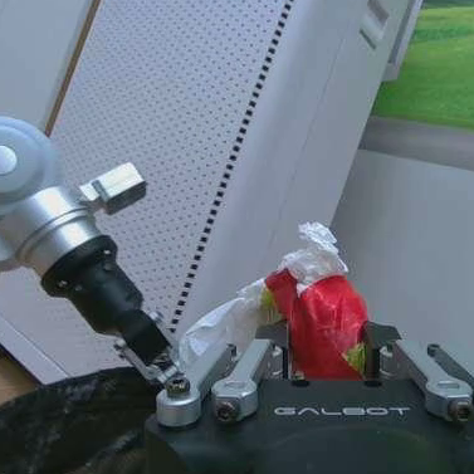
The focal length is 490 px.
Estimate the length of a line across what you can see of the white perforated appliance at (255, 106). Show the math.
Physical span ≈ 59.7 cm
Opposite edges: (84, 43), (357, 144)
Span in pixels = √((357 − 84)² + (144 − 43)²) = 291 px
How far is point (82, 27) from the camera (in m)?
1.029
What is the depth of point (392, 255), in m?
1.073
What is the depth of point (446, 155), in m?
1.052
